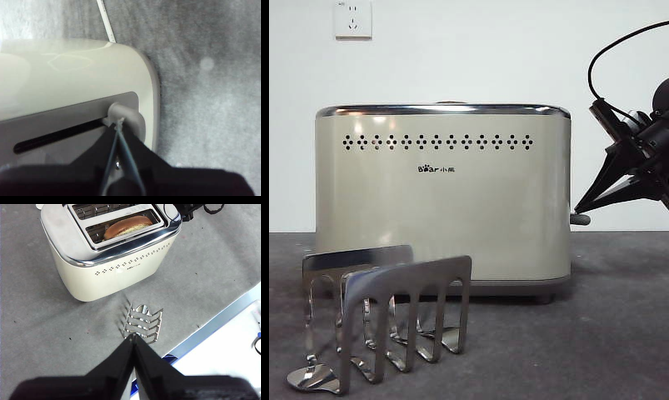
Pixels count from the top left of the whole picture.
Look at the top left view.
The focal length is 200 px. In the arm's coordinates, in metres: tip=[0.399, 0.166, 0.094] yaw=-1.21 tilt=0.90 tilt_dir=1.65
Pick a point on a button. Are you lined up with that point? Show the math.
Button: pixel (126, 117)
Going straight down, the gripper lands at: (143, 129)
Error right in the picture ≈ -0.008 m
Error up in the picture ≈ 0.008 m
Picture right, in the arm's axes = (cos(yaw), sin(yaw)) = (cos(-1.21), sin(-1.21)) = (0.353, -0.936)
Picture up, in the arm's axes = (-sin(yaw), cos(yaw)) = (0.936, 0.353)
Move = error right × picture right + error up × picture up = -0.008 × (0.353, -0.936) + 0.008 × (0.936, 0.353) = (0.005, 0.010) m
New position = tip + move = (0.399, 0.166) + (0.005, 0.010) = (0.404, 0.176) m
Length of the move = √(0.005² + 0.010²) = 0.011 m
Lined up (within 0.02 m)? 0.011 < 0.02, so yes
